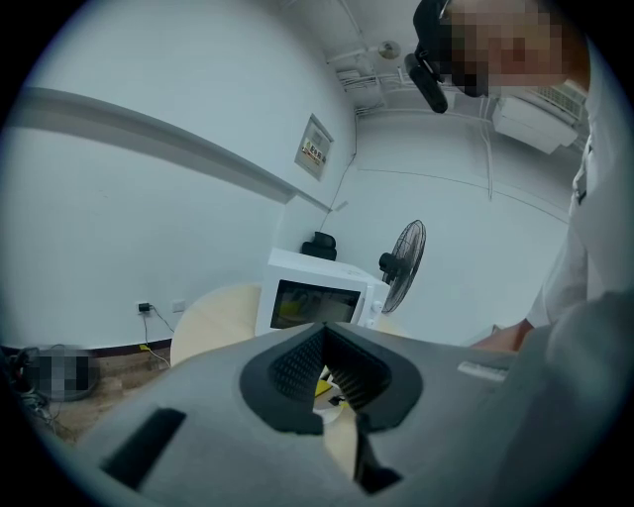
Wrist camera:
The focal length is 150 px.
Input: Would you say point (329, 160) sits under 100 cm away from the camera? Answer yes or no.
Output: no
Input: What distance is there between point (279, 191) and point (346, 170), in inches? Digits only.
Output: 41.6
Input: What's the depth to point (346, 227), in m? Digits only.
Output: 1.864
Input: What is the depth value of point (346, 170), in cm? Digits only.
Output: 187.5
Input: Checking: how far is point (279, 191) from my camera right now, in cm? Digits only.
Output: 133.1
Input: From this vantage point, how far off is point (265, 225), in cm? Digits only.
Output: 132.1
